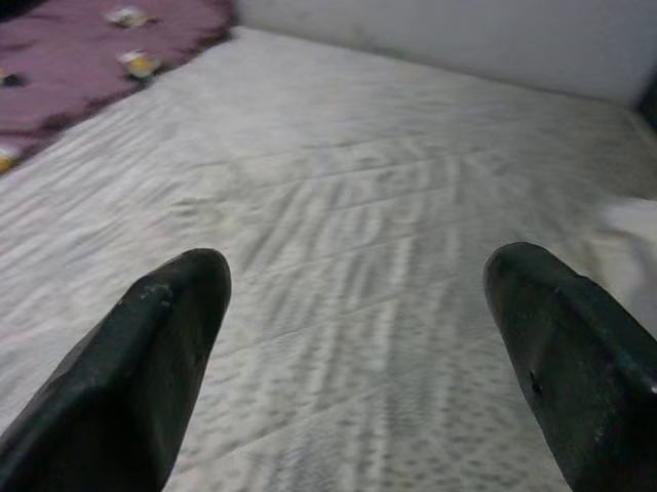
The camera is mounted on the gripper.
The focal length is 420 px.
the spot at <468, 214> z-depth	713 millimeters
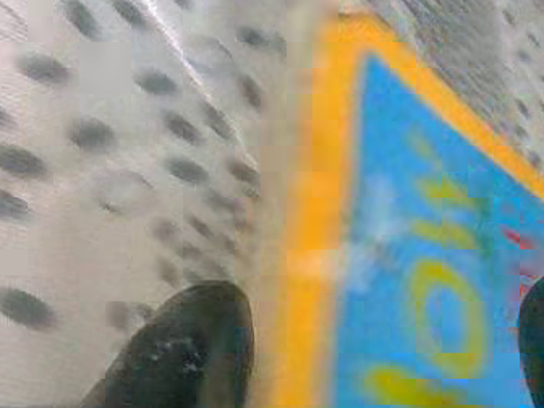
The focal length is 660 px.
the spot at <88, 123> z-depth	126 millimeters
